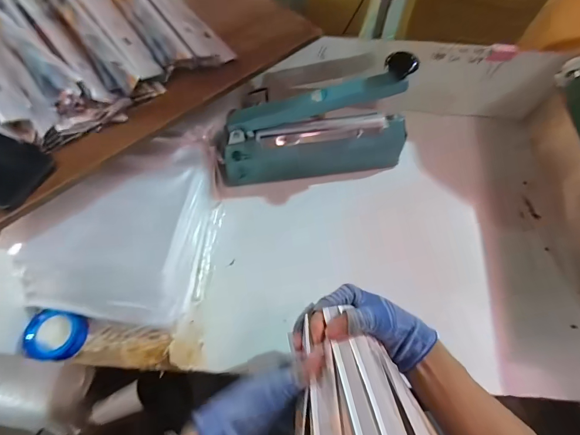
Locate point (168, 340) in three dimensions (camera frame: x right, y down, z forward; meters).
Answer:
(-0.168, 0.169, 0.464)

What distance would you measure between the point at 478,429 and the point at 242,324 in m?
0.302

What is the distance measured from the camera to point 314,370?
12.97 inches

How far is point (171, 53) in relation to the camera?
0.451 meters

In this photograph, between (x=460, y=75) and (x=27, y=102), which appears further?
(x=460, y=75)

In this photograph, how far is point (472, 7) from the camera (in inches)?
45.82

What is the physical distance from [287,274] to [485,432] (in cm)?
29.2

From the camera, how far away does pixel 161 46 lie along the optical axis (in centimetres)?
45.6

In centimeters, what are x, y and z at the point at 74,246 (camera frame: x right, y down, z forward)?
(-29.0, 3.8, 45.1)

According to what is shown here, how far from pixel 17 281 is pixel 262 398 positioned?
1.197 feet

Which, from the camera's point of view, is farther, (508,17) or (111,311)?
(508,17)

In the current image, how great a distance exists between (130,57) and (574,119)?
71.5 centimetres

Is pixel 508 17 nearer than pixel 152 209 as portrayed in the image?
No

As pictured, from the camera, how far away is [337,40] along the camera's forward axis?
0.583 m

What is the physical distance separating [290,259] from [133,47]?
36.7 cm

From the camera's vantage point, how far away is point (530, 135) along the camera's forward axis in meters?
0.662

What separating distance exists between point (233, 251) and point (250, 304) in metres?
0.087

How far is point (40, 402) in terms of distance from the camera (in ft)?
1.869

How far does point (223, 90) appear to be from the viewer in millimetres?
510

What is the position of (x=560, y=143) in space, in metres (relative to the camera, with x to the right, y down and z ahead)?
(0.484, -0.133, 0.599)

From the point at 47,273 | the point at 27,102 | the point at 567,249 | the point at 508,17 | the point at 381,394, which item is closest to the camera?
the point at 381,394

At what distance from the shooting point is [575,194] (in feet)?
1.788

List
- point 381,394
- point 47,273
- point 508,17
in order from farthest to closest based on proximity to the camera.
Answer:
point 508,17 > point 47,273 > point 381,394
